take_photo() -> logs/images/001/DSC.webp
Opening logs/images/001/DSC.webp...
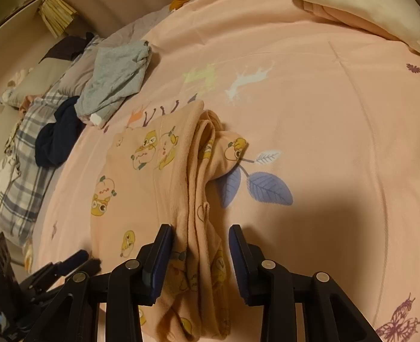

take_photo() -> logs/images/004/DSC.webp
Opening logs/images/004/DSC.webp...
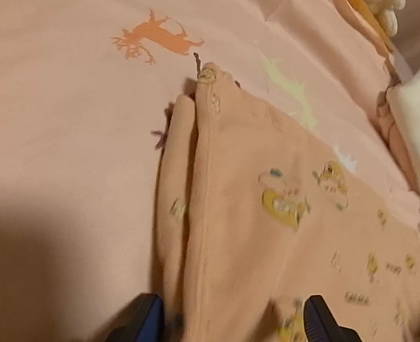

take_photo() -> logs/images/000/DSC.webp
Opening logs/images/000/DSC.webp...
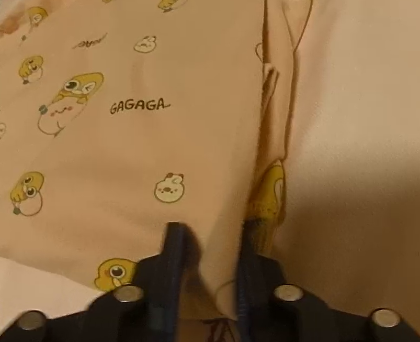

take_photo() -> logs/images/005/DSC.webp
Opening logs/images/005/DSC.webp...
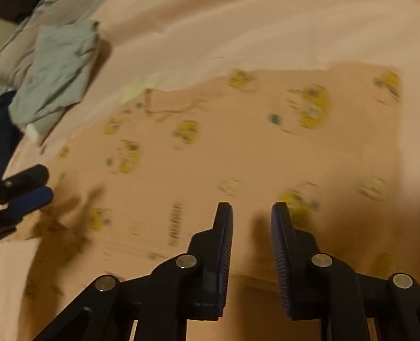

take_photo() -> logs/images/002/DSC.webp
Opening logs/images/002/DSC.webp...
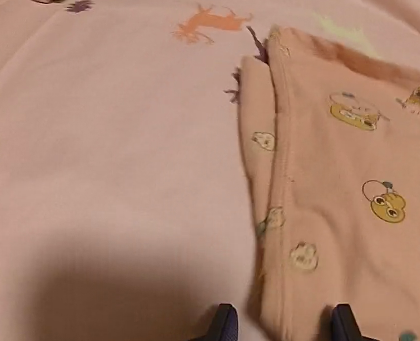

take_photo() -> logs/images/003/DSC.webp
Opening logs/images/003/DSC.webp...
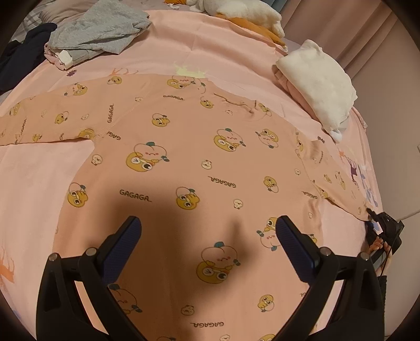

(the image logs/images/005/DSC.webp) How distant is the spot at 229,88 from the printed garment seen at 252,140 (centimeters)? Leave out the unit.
6

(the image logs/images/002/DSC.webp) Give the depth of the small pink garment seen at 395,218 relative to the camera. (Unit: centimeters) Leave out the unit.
14

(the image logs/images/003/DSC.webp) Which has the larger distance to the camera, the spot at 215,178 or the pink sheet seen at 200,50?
pink sheet seen at 200,50

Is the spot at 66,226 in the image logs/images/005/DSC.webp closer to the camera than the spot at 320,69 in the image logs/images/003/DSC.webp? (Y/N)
Y

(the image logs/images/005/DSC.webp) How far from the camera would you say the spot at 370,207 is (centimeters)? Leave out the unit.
12

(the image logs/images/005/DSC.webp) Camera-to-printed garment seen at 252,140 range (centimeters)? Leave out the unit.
18

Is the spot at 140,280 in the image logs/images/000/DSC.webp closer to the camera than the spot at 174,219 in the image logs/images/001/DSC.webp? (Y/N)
Y

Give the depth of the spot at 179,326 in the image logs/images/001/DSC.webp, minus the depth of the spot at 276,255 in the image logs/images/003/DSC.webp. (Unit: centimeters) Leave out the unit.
-7

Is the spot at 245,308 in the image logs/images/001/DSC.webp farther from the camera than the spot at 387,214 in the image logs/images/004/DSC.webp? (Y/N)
N

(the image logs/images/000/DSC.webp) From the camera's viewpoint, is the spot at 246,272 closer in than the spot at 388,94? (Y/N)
Y

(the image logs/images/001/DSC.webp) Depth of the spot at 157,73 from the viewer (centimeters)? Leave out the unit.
40

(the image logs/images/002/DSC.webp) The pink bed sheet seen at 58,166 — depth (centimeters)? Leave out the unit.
14

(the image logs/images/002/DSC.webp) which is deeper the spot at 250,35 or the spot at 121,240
spot at 250,35

